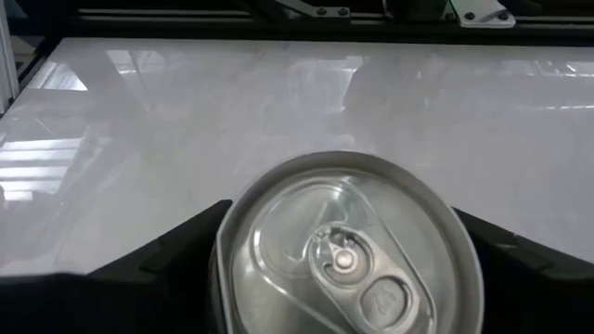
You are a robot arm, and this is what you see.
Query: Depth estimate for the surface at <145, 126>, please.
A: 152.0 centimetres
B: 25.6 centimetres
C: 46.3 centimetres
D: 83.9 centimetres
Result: B
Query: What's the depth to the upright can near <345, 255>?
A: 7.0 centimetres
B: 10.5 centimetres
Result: A
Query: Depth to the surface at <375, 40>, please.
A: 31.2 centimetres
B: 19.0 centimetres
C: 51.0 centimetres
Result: A
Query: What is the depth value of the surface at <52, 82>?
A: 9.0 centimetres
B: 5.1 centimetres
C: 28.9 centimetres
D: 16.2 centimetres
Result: C
